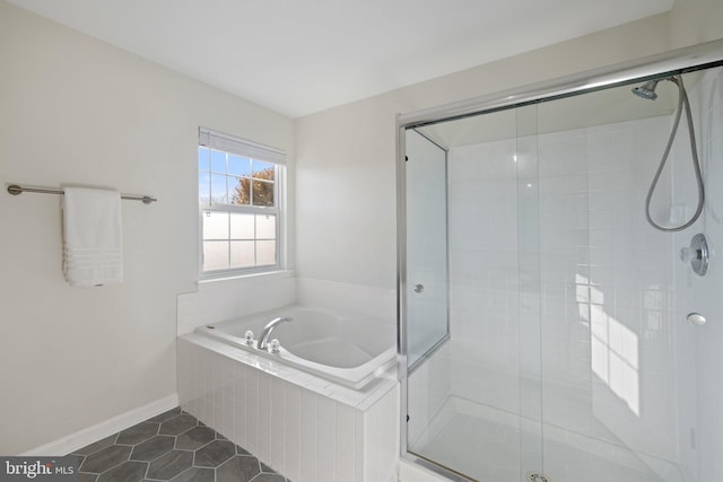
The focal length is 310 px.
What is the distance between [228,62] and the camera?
2131 mm

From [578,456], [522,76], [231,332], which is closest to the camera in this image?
[578,456]

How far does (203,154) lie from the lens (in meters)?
2.50

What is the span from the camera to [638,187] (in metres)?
1.61

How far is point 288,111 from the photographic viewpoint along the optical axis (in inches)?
117

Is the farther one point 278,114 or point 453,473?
point 278,114

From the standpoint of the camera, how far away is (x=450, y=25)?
177 cm

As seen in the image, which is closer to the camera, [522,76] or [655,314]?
[655,314]

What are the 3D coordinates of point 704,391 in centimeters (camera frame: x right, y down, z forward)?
(143, 62, 130)

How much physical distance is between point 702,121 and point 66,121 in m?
3.04

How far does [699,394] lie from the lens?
133 cm

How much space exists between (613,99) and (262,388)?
225 cm

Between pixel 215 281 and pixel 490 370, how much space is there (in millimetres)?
2116

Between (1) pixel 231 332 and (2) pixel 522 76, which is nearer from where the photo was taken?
(2) pixel 522 76

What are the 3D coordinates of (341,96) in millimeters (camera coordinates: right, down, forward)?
(-167, -1221, 2645)

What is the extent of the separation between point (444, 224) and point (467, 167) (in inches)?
17.6

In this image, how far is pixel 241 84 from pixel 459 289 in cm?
225

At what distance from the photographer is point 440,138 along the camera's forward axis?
1.94 metres

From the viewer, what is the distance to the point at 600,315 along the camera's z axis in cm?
174

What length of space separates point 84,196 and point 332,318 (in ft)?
6.12

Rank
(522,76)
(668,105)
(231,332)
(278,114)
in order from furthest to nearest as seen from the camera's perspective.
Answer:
1. (278,114)
2. (231,332)
3. (522,76)
4. (668,105)

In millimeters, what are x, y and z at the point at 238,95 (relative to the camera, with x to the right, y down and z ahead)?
(-1022, -1215, 2611)

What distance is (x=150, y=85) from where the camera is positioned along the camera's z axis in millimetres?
2090
